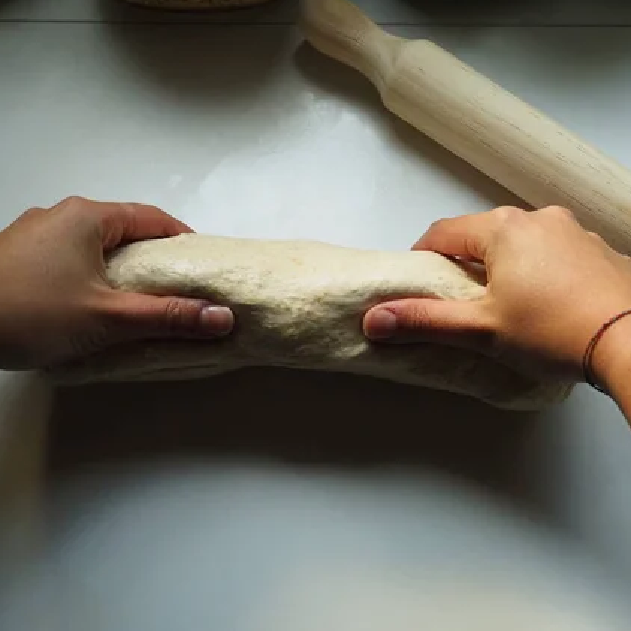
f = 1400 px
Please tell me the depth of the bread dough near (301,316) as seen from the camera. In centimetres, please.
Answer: approx. 61.2cm
